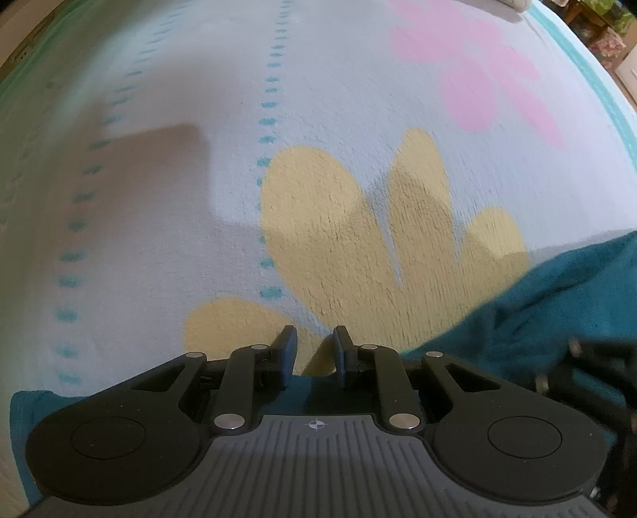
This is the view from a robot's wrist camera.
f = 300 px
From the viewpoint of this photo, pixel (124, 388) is 2.4 in away.
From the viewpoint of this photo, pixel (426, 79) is 7.8 in away.
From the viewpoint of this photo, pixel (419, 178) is 6.5 in away.
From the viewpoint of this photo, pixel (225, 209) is 6.1 in away.
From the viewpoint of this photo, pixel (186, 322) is 5.3 in away.
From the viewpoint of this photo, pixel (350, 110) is 7.1 in away.
